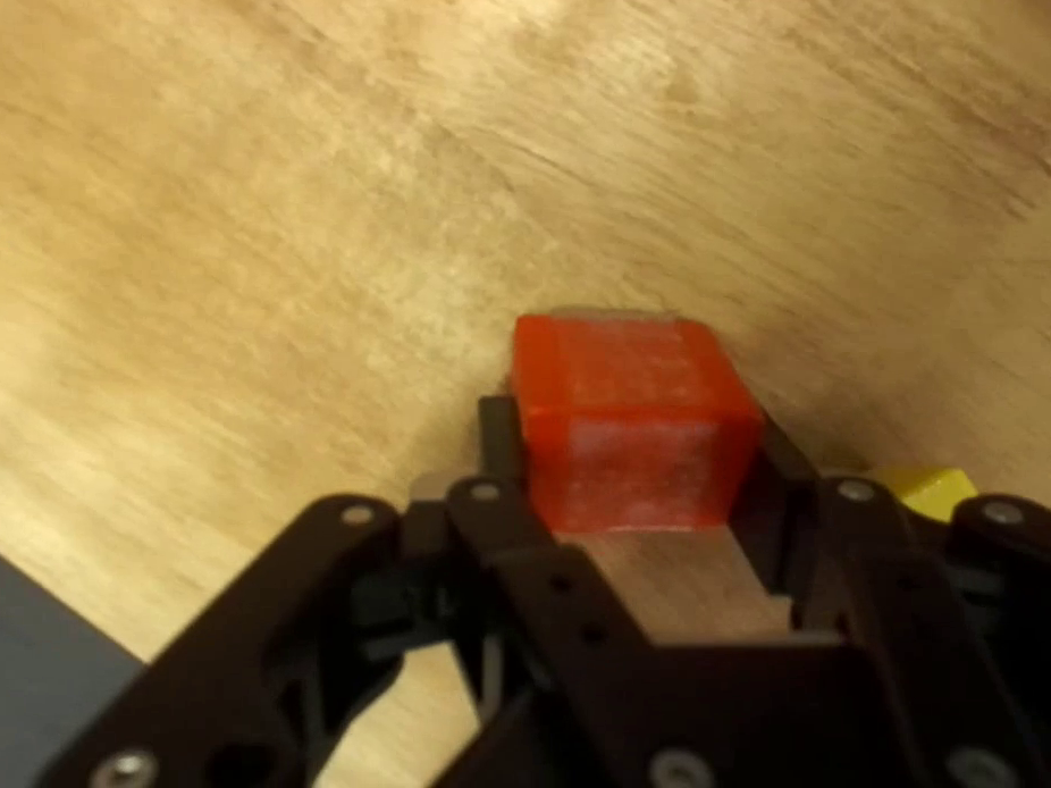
### Let me check the distance from the red block at (x=637, y=405) to the small yellow cube-like block at (x=928, y=488). [centimetres] A rough figure will do. Write numbers in words.
six centimetres

### Does the red block at (x=637, y=405) surpass 7.1 centimetres in width? (Y/N)
N

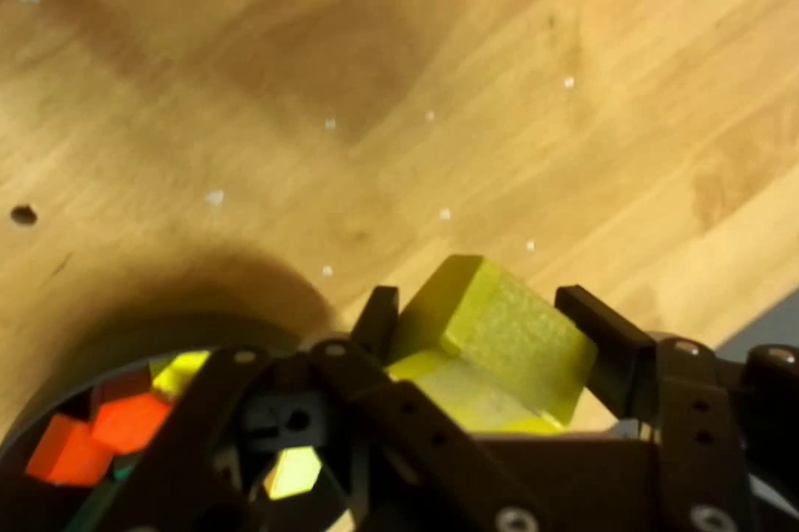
### Does the orange-red block at (x=69, y=462) surpass 2 centimetres in width? (Y/N)
Y

